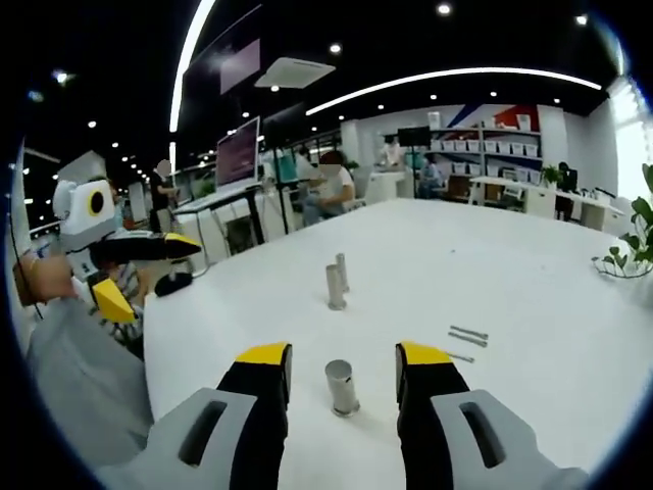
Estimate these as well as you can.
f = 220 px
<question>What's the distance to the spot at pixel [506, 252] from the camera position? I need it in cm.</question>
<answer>Approximately 38.7cm</answer>
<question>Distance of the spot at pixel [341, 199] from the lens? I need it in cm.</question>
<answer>Approximately 218.0cm</answer>
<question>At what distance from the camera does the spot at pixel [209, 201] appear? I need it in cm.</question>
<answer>Approximately 53.5cm</answer>
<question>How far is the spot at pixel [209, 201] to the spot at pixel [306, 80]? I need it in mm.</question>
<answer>Approximately 3335mm</answer>
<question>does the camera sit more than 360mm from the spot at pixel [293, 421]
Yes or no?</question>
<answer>No</answer>
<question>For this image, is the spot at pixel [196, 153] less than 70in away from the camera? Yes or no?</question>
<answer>No</answer>
